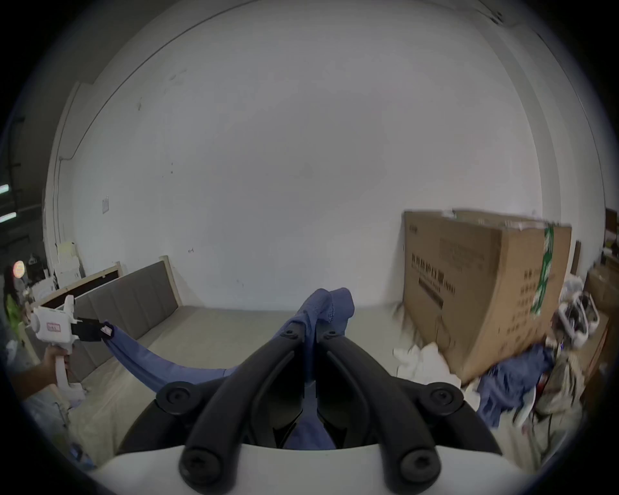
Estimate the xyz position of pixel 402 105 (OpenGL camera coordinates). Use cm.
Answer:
(48.8, 74.5, -68.4)

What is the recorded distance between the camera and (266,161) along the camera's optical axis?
2.792 feet

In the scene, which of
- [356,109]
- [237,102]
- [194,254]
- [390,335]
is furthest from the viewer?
[194,254]

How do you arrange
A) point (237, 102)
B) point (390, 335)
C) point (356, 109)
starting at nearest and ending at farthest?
point (390, 335)
point (356, 109)
point (237, 102)

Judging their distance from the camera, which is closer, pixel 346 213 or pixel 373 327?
pixel 373 327

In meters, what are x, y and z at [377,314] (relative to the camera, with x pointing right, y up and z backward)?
(0.340, -0.334, -0.843)

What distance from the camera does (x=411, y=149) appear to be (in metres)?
0.738

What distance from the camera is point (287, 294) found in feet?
3.283

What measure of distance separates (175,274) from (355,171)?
1.348 metres

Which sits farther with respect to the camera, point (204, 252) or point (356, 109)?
point (204, 252)

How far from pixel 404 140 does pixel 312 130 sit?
18.16 inches

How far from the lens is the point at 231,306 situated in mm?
1075

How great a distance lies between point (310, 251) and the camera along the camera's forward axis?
92.8 centimetres

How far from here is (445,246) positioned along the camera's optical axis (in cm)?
46.5

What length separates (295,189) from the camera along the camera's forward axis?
86.7 centimetres

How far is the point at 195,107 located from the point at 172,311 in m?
1.410

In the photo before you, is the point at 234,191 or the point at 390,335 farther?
the point at 234,191

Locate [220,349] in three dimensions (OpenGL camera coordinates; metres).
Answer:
(-0.395, -0.449, -0.670)

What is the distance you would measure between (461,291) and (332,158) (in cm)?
75.9

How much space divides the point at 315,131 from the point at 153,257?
144.1 centimetres

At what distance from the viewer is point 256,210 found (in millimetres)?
917

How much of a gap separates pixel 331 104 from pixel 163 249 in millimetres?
1427

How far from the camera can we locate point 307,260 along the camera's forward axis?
0.941 metres
